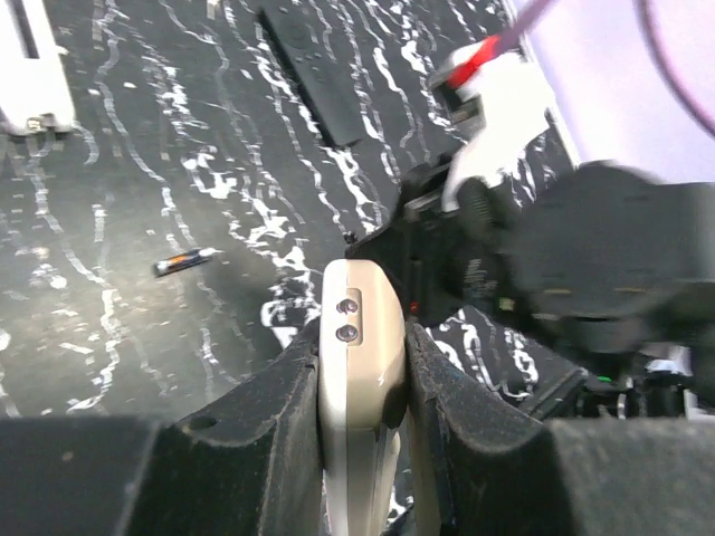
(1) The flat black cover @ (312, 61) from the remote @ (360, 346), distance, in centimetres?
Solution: About 42.0 cm
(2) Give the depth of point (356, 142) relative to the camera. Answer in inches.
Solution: About 19.1 in
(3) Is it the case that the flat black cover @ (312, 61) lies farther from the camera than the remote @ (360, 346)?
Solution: Yes
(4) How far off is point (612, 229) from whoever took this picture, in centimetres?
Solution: About 15.8 cm
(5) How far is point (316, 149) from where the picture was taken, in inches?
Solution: About 18.1 in
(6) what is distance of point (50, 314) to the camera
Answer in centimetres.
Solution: About 31.5 cm
